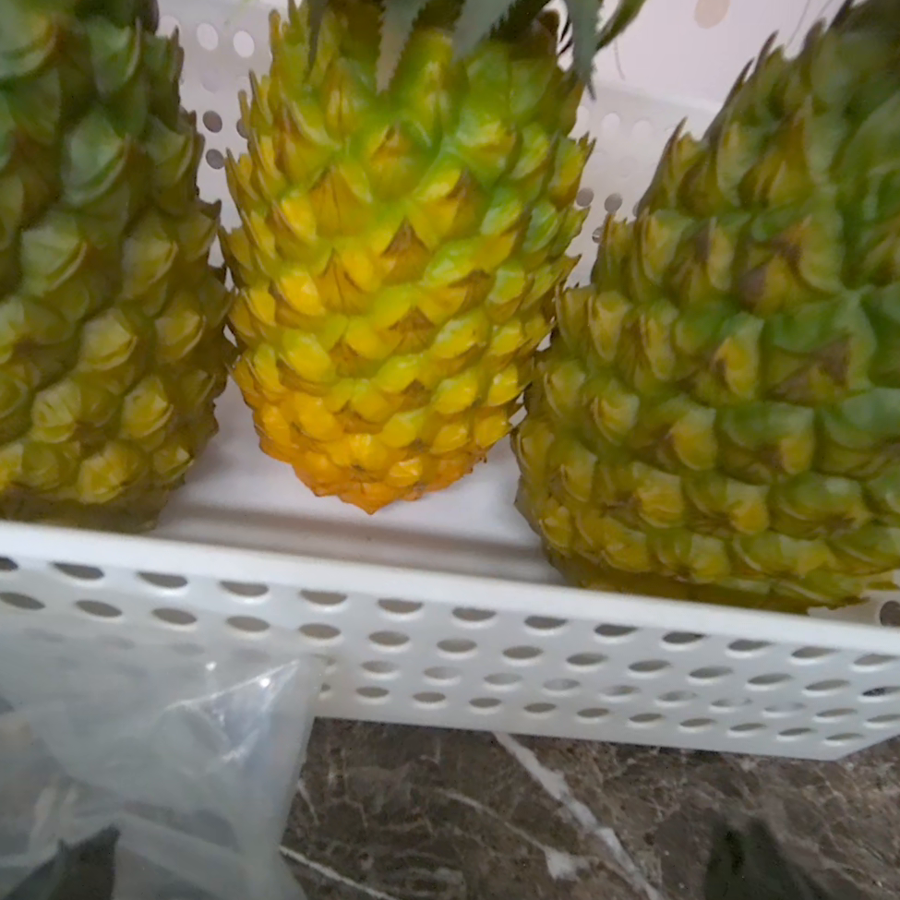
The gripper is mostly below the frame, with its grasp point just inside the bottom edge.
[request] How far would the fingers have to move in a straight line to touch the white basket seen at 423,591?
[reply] 0.04 meters.
